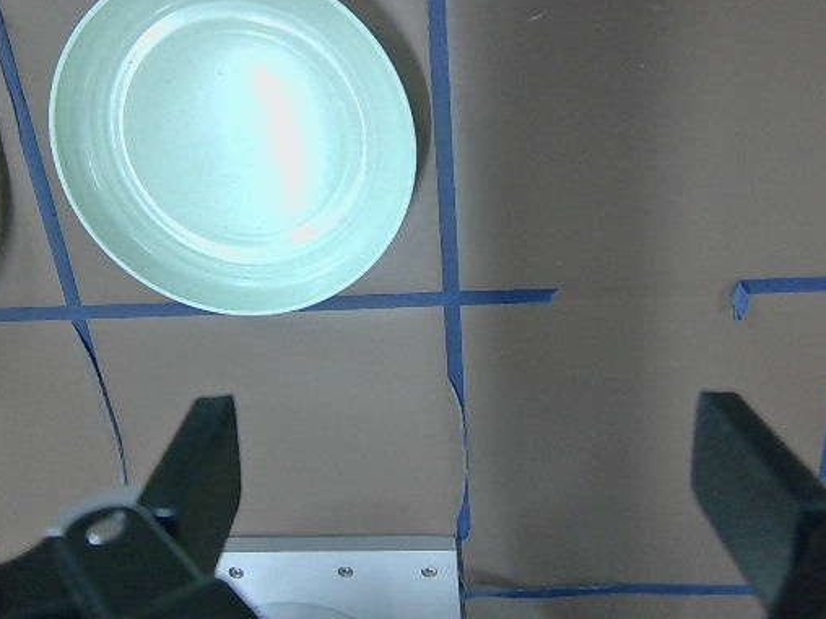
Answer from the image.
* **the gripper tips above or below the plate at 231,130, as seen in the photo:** Below.
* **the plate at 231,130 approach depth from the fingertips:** 11 inches.
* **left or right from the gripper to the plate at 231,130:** Left.
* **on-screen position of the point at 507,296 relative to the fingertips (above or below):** Above.
